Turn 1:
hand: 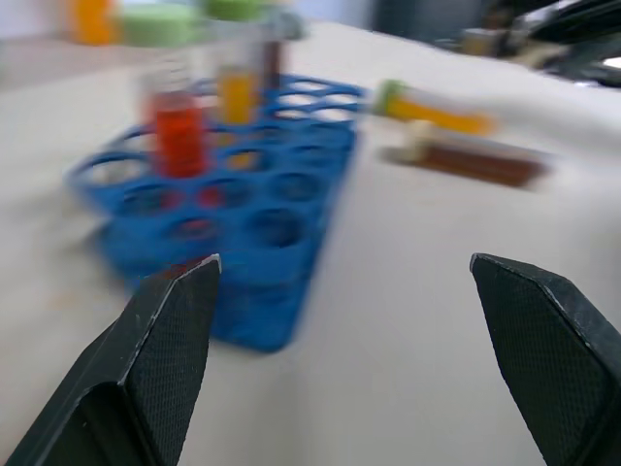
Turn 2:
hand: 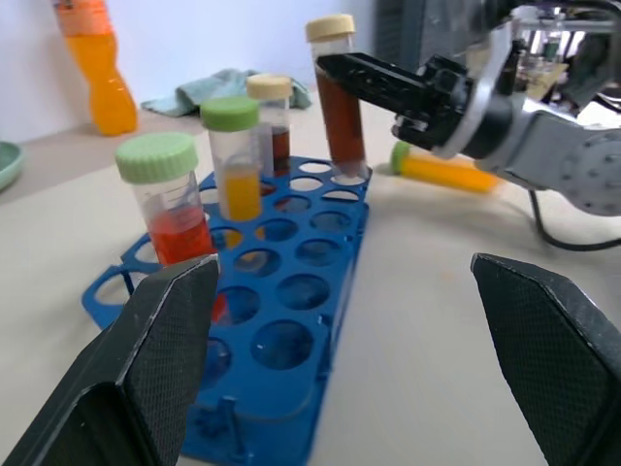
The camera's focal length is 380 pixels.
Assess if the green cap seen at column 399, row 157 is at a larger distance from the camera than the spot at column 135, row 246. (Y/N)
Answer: Y.
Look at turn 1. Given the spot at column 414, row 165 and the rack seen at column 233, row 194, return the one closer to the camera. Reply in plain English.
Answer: Closer: the rack seen at column 233, row 194
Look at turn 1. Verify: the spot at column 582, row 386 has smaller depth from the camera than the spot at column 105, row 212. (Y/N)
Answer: Y.
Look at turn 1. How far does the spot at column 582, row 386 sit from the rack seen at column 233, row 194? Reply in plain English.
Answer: Close to 16.6 centimeters.
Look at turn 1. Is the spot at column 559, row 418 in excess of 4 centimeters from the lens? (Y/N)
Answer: Y.
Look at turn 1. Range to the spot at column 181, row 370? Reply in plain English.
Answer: It's 7.3 centimeters away.
